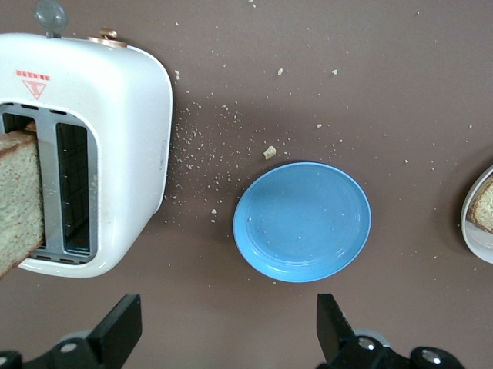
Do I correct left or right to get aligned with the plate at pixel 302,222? Right, I think.
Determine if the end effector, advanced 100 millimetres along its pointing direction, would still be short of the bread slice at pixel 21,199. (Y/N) N
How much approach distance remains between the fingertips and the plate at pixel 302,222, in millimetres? Looks like 283 millimetres.
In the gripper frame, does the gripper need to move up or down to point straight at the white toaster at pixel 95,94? Move the gripper up.
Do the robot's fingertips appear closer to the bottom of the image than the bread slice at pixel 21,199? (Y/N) Y.
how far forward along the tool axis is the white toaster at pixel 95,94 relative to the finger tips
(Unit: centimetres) Roughly 7.6 centimetres.
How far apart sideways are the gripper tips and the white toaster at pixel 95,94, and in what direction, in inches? Just about 4.3 inches left.
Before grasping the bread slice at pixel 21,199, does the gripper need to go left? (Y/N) Y
